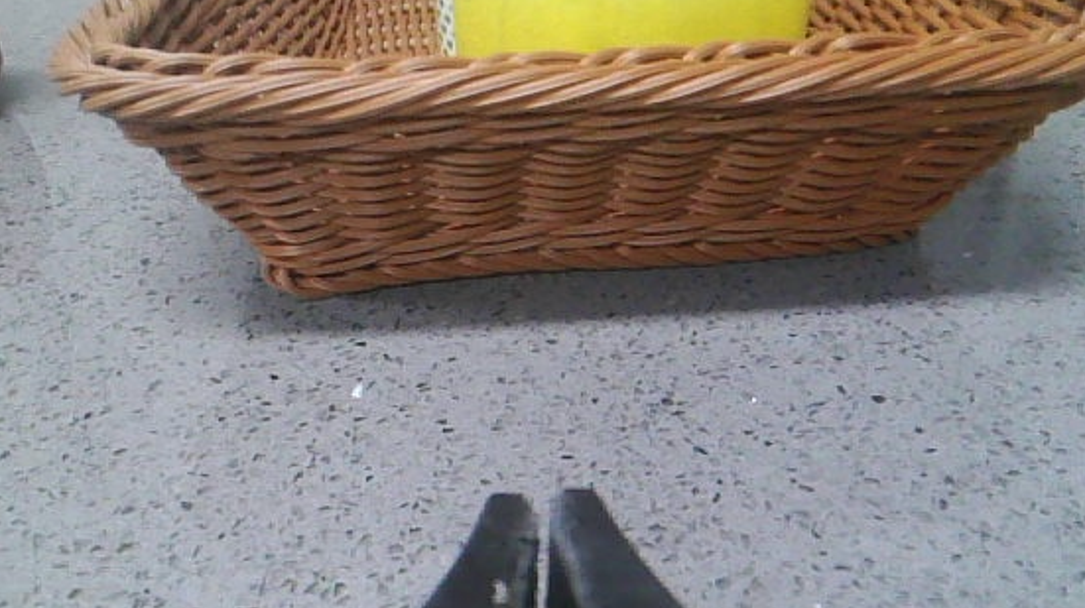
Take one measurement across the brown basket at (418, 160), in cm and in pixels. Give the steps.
Actual size ~ 20.6 cm
Opposite edges: (83, 97), (1082, 97)
Size in the image = 1082 - 83 = 999 px
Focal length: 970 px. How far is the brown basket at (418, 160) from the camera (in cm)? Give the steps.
Depth = focal length * actual size / size in the image = 970 * 20.6 / 999 = 20.0 cm
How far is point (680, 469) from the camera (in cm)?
19.5
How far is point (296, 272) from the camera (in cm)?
24.6
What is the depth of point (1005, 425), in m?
0.20
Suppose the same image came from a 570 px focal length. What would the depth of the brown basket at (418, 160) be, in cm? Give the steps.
Depth = focal length * actual size / size in the image = 570 * 20.6 / 999 = 11.8 cm
